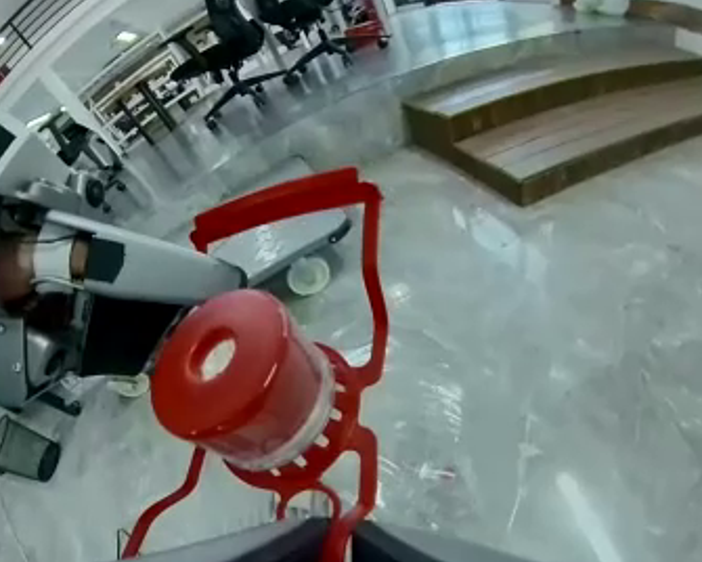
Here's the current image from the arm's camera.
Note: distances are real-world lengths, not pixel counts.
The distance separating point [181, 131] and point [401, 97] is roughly two thousand six hundred three millimetres.
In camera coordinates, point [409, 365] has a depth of six hundred sixty-three millimetres.
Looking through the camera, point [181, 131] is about two thousand nine hundred twenty-four millimetres away.
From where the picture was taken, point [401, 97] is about one thousand two hundred sixty-nine millimetres away.
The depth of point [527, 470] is four hundred thirty-three millimetres.
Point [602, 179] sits eight hundred sixty-seven millimetres from the camera.
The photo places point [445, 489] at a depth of four hundred fifty-nine millimetres.
